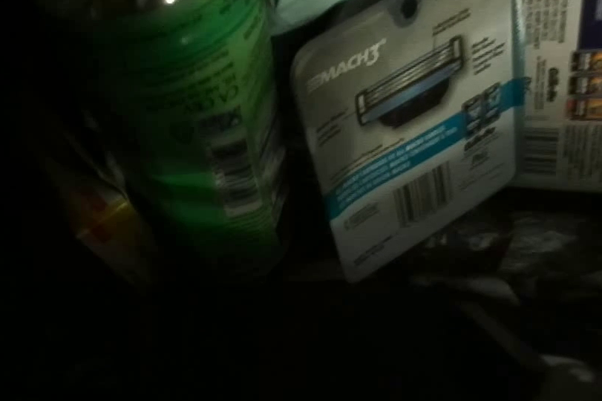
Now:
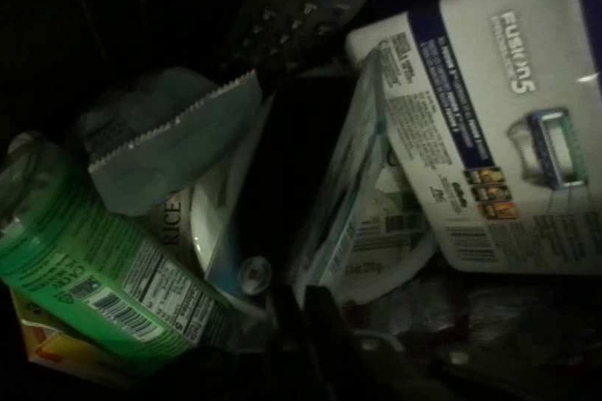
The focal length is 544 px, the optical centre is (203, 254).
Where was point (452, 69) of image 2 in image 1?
out of view
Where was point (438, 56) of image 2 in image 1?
out of view
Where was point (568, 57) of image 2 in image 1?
out of view
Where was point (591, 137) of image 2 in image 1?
out of view
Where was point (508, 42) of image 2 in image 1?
out of view
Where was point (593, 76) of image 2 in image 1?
out of view
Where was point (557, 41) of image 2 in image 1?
out of view
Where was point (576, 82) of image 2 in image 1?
out of view
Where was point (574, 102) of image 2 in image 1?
out of view
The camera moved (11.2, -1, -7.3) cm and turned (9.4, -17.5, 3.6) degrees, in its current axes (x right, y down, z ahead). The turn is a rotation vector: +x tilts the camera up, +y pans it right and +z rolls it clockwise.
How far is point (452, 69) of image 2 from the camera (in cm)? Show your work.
Same point in image 1: out of view, so can't triangulate
Estimated depth ≈ 20.8 cm
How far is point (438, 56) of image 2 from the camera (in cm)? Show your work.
Same point in image 1: out of view, so can't triangulate
Estimated depth ≈ 20.8 cm
